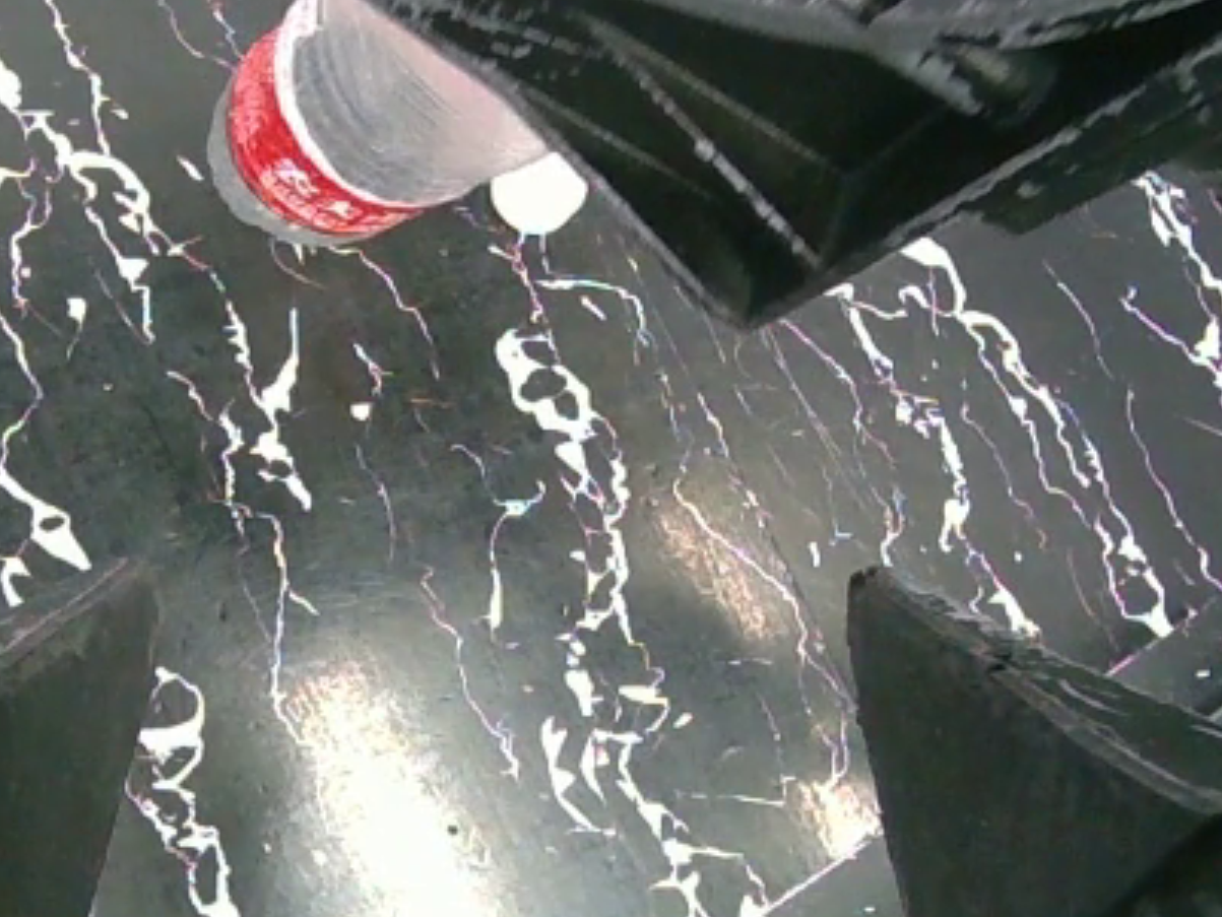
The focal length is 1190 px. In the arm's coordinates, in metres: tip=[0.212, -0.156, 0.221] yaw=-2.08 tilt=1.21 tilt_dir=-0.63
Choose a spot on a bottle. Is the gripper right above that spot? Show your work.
Bottle: pixel (355, 129)
Where the gripper would land: (277, 720)
Offset right in the image ≈ -0.006 m, ignoring height (the point only appears right of the landing spot because of the viewpoint)
Offset up in the image ≈ 0.125 m
Image right, in the arm's axes = (cos(yaw), sin(yaw)) = (cos(-2.08), sin(-2.08)) = (-0.487, -0.873)
Image up, in the arm's axes = (-sin(yaw), cos(yaw)) = (0.873, -0.487)
Move = offset right × image right + offset up × image up = -0.006 × (-0.487, -0.873) + 0.125 × (0.873, -0.487) = (0.112, -0.056) m
Goal = tip + move = (0.212, -0.156) + (0.112, -0.056) = (0.324, -0.212) m
Distance to move = √(0.112² + (-0.056)²) = 0.125 m
Lined up (within 0.02 m)? 0.125 ≥ 0.02, so no
